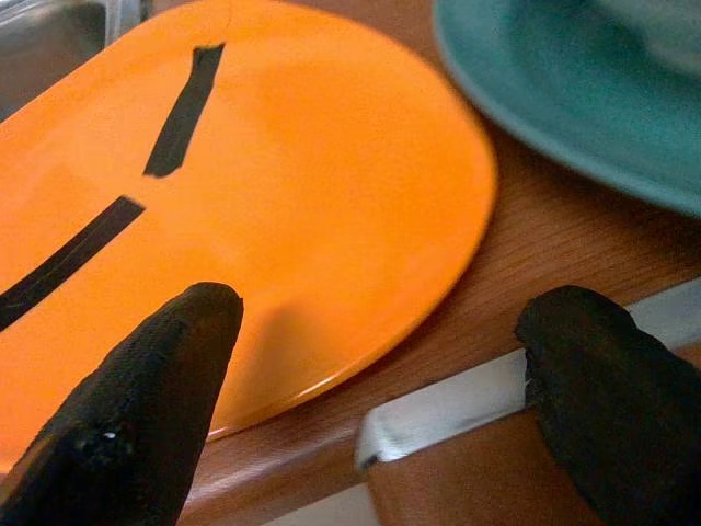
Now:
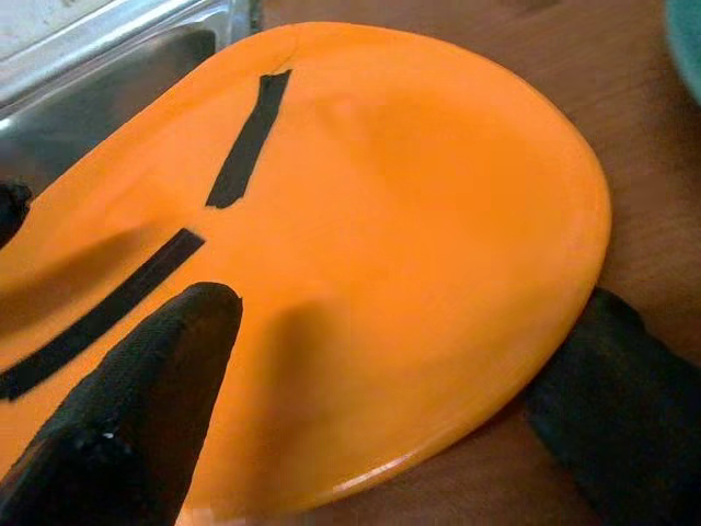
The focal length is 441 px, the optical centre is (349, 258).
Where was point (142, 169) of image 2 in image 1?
[43, 122]
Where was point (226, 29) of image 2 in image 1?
[119, 5]
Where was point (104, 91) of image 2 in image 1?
out of view
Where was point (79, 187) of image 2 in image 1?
out of view
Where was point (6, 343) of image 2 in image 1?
out of view
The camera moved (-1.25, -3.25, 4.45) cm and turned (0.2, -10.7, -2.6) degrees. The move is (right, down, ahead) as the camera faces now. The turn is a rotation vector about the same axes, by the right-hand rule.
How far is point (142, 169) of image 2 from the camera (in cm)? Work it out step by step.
In image 1: (43, 122)
Lens distortion: small
With the camera's turn undone = (43, 122) rotated by (-0.2, 10.7, 2.6) degrees = (158, 126)
Shift in y = 126 − 169 = -43 px
Pixels from centre = 126 − 258 = -132 px
Depth = (focal length × move down − pixels from centre × move ahead) ÷ shift = (441 × (-3.25) − (-132) × 4.45) ÷ (-43) = (-1433.25 − (-587.4)) ÷ (-43) = -845.85 ÷ (-43) = 19.7 cm
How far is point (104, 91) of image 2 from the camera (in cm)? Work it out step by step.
In image 1: out of view, so can't triangulate
Estimated depth ≈ 43.3 cm
